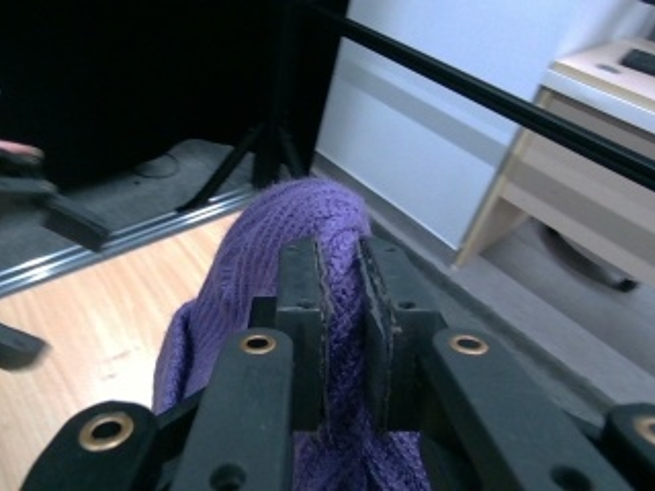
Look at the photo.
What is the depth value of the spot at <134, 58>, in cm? 135.5 centimeters
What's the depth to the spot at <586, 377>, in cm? 133.3 centimeters
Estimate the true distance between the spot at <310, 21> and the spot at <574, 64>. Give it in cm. 70.4 centimeters
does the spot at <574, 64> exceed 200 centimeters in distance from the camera No
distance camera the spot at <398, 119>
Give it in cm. 154.0 centimeters
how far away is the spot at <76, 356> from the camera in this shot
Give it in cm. 46.9 centimeters
